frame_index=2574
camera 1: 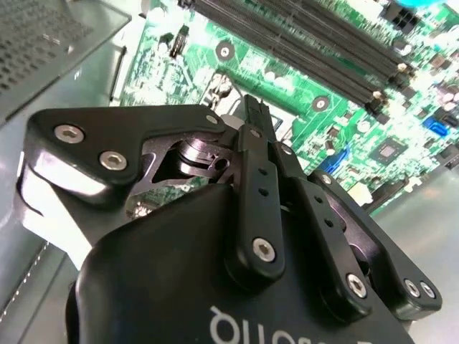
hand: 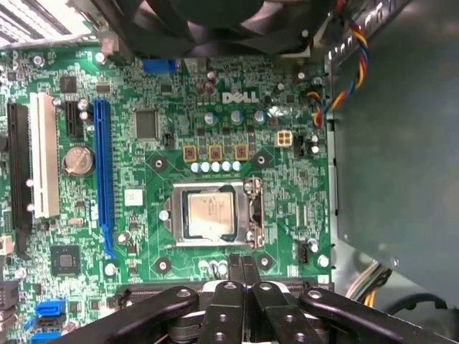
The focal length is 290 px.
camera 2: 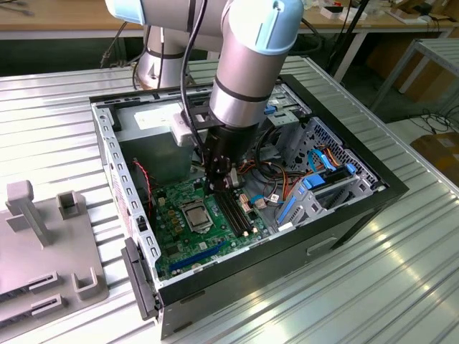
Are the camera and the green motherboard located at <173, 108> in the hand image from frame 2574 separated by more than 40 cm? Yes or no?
No.

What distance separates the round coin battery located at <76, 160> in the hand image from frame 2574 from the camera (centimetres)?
Approximately 20.3 cm.

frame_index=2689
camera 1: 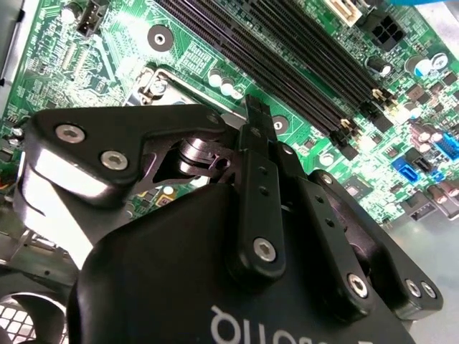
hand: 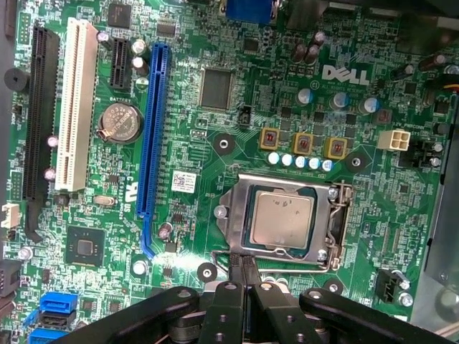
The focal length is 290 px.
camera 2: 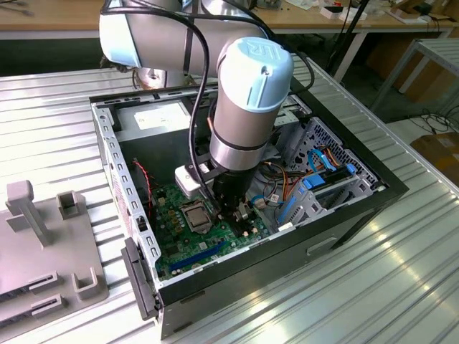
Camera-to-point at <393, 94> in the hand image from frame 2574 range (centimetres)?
Approximately 14.0 cm.

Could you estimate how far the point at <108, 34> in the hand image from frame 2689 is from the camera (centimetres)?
Approximately 14.5 cm.

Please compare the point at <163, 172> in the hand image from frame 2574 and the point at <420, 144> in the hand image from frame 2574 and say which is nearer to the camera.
The point at <420, 144> in the hand image from frame 2574.

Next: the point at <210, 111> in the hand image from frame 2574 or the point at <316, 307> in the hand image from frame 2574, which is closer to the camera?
The point at <316, 307> in the hand image from frame 2574.

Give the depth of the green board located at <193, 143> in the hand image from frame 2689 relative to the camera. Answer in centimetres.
Approximately 15.9 cm.

